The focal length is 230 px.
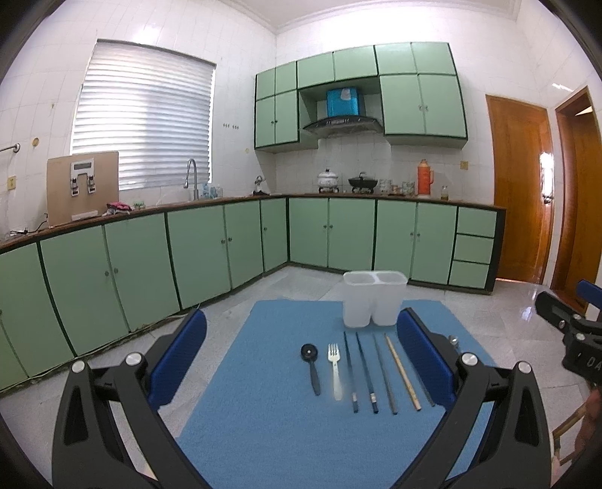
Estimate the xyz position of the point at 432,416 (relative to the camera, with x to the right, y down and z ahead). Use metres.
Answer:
(0.207, 0.269, 0.249)

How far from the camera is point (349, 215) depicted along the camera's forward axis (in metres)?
2.103

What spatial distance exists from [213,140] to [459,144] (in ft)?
8.072

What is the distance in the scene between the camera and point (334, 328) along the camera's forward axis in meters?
0.541

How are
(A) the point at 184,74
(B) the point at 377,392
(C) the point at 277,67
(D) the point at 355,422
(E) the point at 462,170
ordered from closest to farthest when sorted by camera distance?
1. (D) the point at 355,422
2. (B) the point at 377,392
3. (A) the point at 184,74
4. (E) the point at 462,170
5. (C) the point at 277,67

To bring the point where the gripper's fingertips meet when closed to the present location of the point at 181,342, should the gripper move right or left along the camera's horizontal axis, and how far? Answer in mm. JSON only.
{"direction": "left", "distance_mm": 52}

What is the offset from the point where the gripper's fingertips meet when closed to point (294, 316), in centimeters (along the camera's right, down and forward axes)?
(-2.2, 15.1, 46.7)

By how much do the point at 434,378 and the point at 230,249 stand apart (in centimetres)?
181.1

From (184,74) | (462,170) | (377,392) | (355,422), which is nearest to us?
(355,422)

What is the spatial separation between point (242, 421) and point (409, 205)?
75.50 inches

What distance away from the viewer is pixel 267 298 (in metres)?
1.811

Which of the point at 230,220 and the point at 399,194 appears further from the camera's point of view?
the point at 399,194

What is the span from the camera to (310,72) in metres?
1.997

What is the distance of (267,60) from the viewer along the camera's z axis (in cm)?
247.0

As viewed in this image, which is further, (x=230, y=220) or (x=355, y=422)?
(x=230, y=220)

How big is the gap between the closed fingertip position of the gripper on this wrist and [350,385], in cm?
31.9

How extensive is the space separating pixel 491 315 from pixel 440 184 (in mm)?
1420

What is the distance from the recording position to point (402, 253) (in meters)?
1.915

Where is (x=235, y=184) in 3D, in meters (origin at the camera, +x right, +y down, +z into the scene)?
(-0.746, -0.699, 2.430)

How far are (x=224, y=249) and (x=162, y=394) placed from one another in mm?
1746

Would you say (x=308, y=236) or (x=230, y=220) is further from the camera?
(x=308, y=236)

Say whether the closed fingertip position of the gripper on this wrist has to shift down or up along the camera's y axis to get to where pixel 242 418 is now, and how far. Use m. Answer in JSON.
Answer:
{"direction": "down", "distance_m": 0.233}

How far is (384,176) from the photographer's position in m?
2.348

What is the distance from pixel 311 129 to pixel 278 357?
2.312 m

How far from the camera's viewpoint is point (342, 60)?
5.870ft

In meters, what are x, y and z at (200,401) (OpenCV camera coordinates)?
(-0.172, 0.262, 0.299)

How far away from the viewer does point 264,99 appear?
7.770 ft
